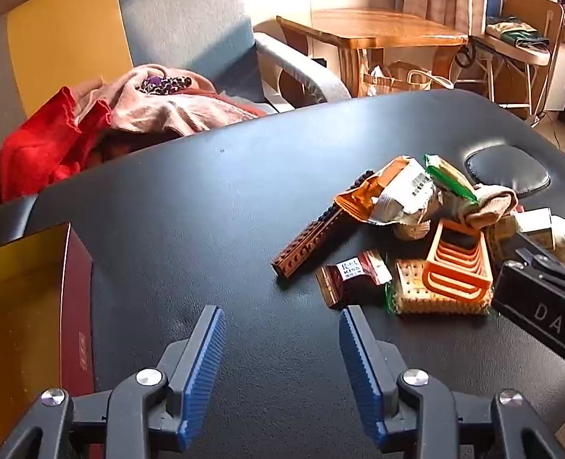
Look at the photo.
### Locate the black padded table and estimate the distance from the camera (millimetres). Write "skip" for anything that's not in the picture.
(201, 204), 384 millimetres

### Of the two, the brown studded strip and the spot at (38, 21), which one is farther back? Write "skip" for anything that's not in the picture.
spot at (38, 21)

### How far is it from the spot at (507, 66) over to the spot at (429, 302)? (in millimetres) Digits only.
1916

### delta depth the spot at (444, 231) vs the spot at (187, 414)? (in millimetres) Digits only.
238

